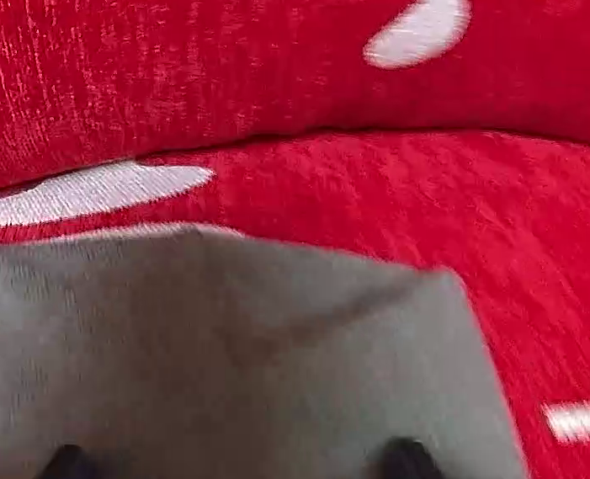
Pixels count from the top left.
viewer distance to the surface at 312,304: 14.1 cm
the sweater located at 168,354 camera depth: 12.8 cm
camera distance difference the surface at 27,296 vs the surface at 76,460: 4.5 cm
